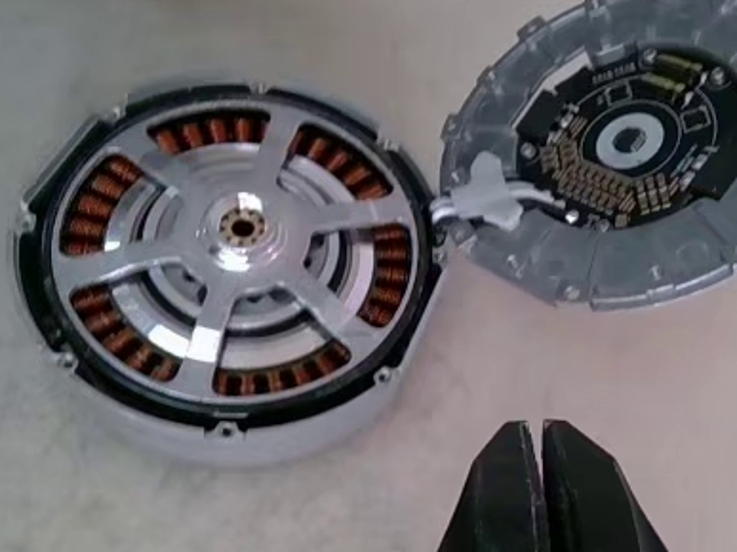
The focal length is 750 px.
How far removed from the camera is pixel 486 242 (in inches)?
6.58

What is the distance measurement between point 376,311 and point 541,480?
0.09 metres

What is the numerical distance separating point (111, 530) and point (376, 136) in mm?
108

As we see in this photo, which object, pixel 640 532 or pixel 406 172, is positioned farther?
pixel 406 172

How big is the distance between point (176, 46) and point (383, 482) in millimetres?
140

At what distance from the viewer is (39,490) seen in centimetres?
16.3

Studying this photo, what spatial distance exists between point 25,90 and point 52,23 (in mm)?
24

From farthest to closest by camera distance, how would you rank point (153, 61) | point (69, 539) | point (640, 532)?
point (153, 61) → point (69, 539) → point (640, 532)

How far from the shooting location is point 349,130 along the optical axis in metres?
0.19

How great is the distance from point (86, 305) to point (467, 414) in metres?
0.09

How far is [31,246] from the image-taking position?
171mm

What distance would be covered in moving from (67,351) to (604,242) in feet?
0.37

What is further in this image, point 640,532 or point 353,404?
point 353,404

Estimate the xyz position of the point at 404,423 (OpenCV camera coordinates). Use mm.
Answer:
(9, 36, 181)

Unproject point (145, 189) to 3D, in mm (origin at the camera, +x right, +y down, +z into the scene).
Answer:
(-50, -19, 179)

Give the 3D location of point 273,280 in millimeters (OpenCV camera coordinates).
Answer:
(-20, 1, 168)

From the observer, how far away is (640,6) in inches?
7.04

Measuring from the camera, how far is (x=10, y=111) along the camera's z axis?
21.3cm

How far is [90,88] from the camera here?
219 millimetres

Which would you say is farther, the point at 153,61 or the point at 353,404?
the point at 153,61

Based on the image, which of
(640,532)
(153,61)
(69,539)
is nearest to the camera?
(640,532)

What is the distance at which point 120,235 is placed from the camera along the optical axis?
0.17 meters

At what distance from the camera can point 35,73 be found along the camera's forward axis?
21.9 cm
